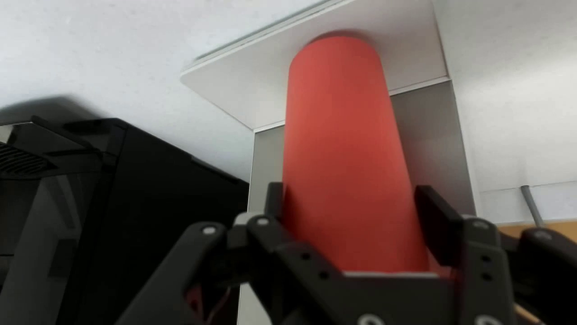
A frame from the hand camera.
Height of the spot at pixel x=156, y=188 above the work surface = 0.06 m
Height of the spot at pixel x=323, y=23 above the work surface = 0.02 m
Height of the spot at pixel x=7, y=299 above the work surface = 0.18 m
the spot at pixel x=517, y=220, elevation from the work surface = 0.04 m
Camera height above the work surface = 0.17 m
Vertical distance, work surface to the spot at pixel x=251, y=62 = 0.02 m
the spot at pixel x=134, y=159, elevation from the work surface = 0.04 m
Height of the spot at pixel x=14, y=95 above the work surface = 0.00 m
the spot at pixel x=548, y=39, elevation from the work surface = 0.00 m
